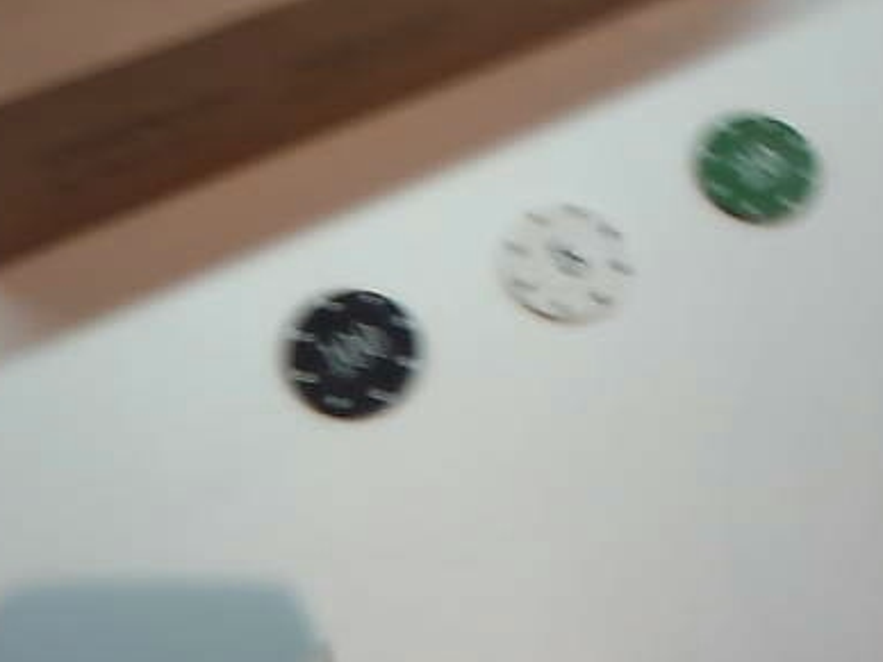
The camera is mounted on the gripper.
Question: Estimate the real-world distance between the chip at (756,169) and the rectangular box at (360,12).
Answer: 0.137 m

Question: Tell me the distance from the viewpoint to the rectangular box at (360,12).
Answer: 0.276 m

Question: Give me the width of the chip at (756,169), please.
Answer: 0.040 m

